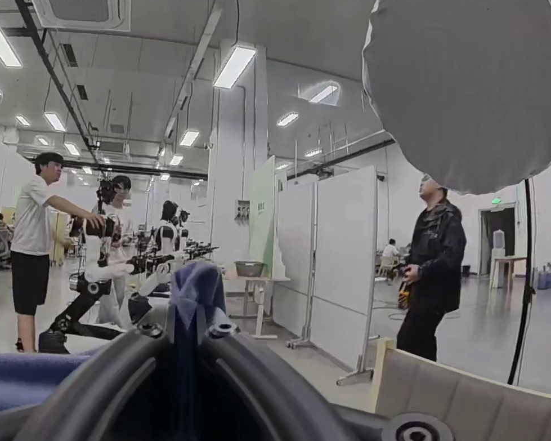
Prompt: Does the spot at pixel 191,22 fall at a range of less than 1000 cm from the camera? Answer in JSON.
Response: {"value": true}

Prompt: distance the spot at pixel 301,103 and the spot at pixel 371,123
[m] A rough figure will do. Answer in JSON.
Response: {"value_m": 2.42}

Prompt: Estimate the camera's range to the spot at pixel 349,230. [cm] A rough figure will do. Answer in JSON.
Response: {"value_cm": 295}

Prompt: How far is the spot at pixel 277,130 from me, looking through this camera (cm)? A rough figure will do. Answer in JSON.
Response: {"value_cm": 897}

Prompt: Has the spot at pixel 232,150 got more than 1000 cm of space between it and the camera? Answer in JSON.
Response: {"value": false}

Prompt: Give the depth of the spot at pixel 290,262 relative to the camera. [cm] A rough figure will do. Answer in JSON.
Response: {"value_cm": 399}

